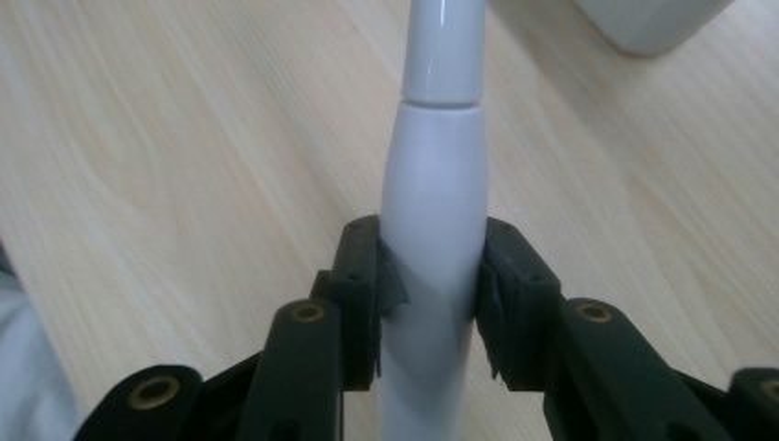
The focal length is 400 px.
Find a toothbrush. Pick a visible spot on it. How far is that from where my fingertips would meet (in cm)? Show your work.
Where the fingertips would meet: at (420, 243), depth ≈ 11.2 cm
Toothbrush: at (434, 197), depth ≈ 8.3 cm
Forward = object depth − fingertip depth = 8.3 − 11.2 = -2.9 cm
Right of the fingertips ≈ 0.1 cm
Down from the fingertips ≈ -1.1 cm
Distance = √(forward² + right² + down²) = √((-2.9)² + 0.1² + (-1.1)²) = 3.1 cm
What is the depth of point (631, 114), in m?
0.189
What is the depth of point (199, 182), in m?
0.185
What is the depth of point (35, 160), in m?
0.186
